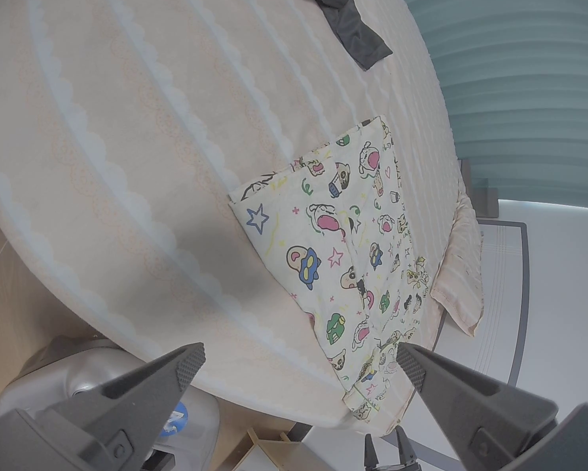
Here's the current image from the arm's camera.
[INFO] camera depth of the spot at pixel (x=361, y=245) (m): 0.31
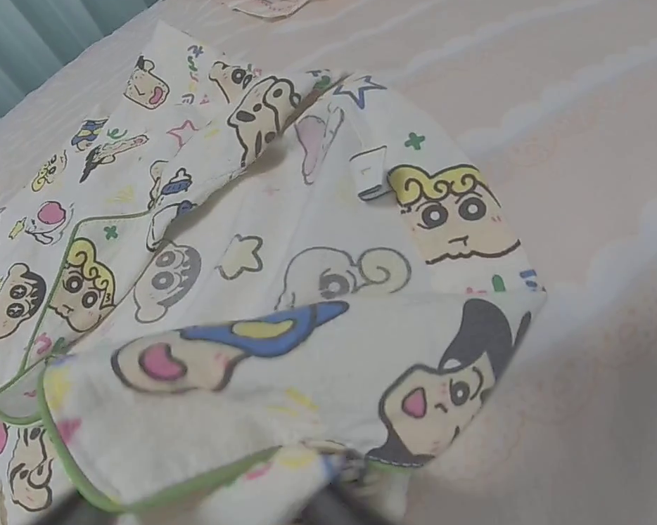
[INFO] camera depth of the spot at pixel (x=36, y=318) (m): 0.16
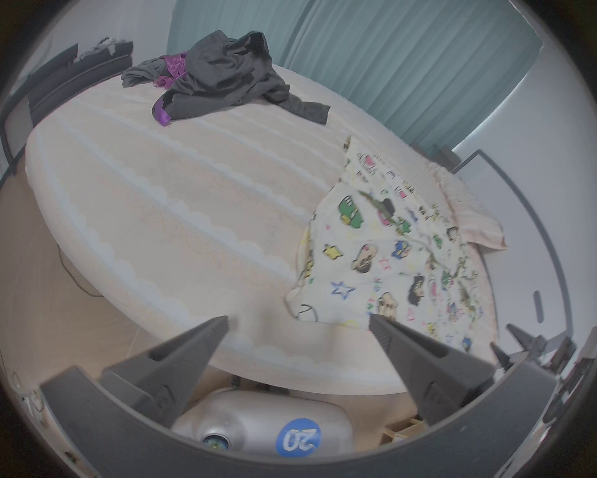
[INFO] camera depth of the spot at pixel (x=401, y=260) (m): 0.24
